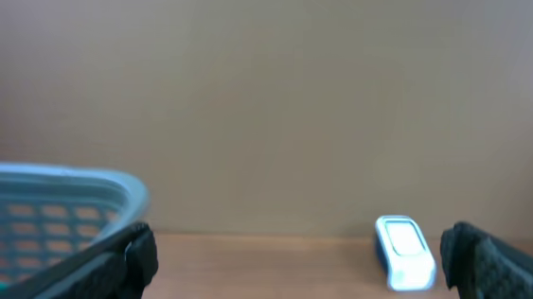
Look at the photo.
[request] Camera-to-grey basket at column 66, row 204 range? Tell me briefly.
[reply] The grey basket is at a depth of 0.338 m.
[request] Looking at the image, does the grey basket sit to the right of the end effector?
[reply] No
